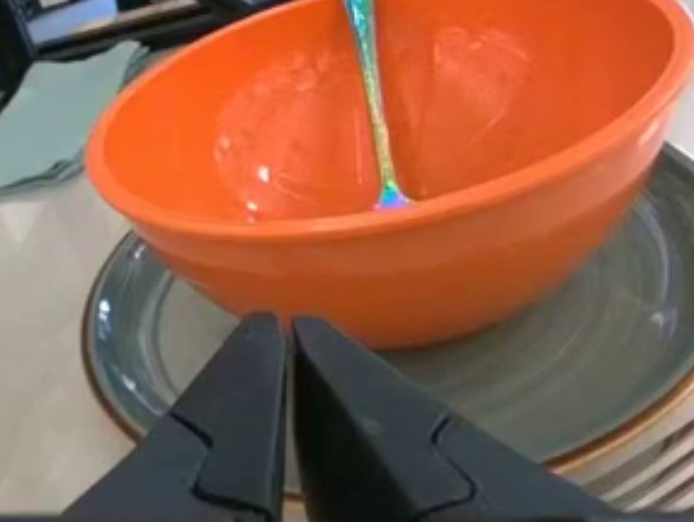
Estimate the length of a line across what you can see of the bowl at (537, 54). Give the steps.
Physical size ≈ 16.8 cm
Edges: (137, 228), (681, 92)
Size in pixels = √((681 - 137)² + (228 - 92)²) = 561 px
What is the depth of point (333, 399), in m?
0.08
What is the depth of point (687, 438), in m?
0.24
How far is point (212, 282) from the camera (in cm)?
26.8
